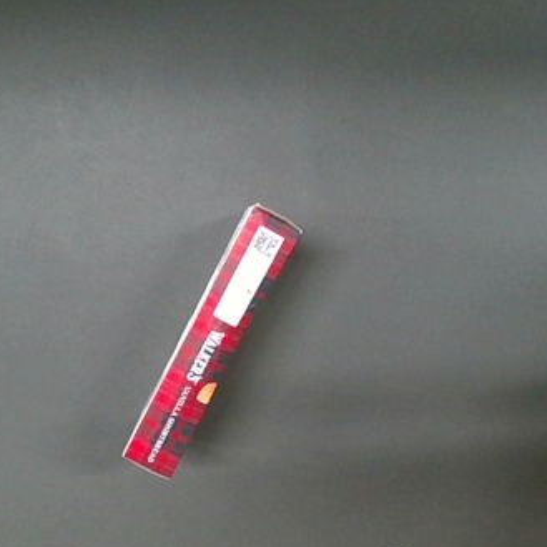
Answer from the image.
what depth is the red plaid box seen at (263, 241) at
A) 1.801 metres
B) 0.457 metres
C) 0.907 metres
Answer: B
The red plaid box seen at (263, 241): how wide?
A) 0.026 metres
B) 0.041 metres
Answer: B
